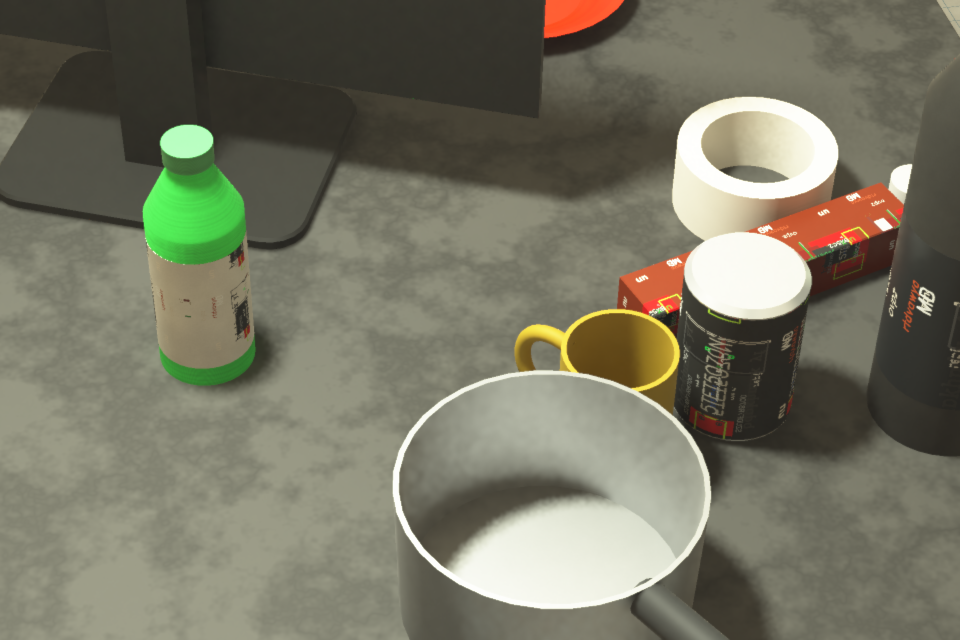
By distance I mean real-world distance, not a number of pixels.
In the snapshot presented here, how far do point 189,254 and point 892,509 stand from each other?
43.8 cm

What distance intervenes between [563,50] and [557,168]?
0.135 metres

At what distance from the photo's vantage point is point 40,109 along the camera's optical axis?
1.513 meters

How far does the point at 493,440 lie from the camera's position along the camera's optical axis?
4.070ft

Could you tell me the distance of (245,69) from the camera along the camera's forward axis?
1429 millimetres

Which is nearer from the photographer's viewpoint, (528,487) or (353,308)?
(528,487)

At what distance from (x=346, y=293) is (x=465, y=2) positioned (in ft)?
0.664

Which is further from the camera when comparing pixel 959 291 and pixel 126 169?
pixel 126 169

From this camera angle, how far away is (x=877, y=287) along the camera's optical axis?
1.409 metres

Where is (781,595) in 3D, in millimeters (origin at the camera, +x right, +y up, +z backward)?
(171, -156, -1223)

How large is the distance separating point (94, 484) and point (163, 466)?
1.65 inches

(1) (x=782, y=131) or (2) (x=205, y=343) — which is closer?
(2) (x=205, y=343)

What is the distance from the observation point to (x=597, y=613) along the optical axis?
3.610 feet

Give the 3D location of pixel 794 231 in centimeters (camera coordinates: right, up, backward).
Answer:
(20.3, 5.7, -139.4)

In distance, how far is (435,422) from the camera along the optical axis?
1197 mm

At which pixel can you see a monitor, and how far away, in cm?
(243, 111), 151.5 cm

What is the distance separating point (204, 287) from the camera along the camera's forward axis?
127.8 centimetres

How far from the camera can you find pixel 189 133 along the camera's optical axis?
1.244 m
